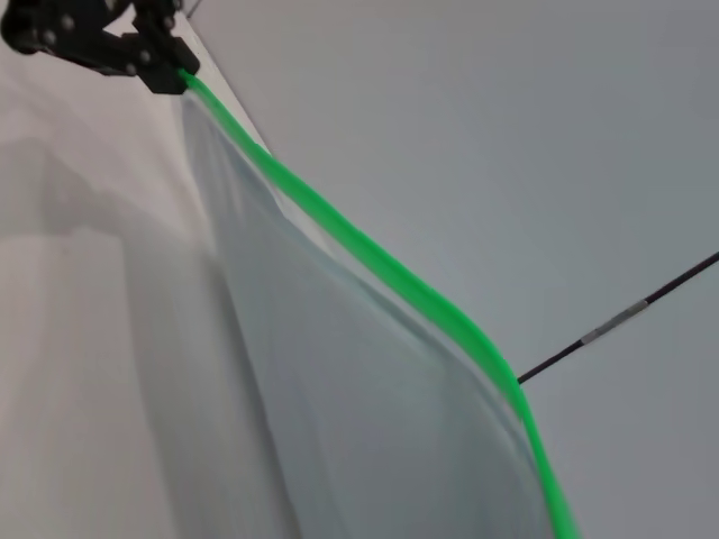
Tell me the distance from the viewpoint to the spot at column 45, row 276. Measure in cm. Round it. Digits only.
32
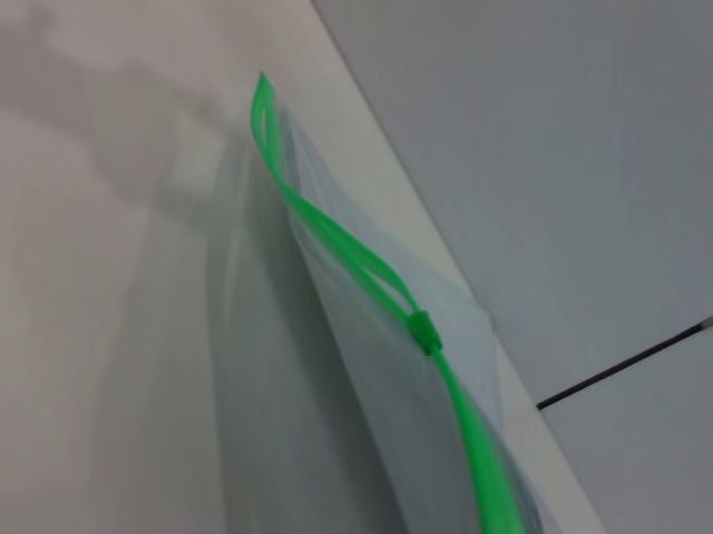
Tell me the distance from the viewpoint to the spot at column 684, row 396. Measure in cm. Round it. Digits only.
39
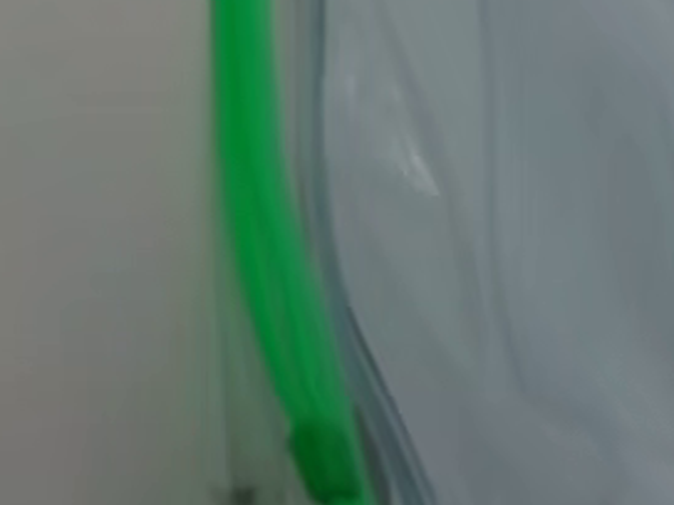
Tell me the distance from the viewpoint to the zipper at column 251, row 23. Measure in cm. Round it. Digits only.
25
